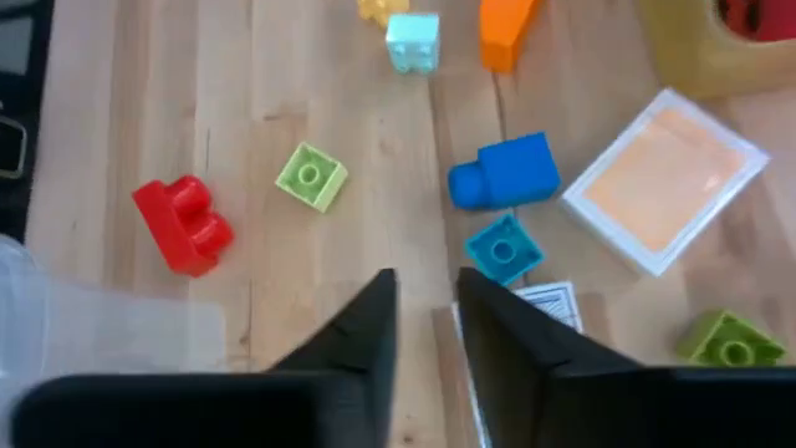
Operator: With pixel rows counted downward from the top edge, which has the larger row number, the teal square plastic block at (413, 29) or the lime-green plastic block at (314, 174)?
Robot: the lime-green plastic block
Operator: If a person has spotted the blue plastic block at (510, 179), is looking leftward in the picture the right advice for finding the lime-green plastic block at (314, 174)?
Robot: yes
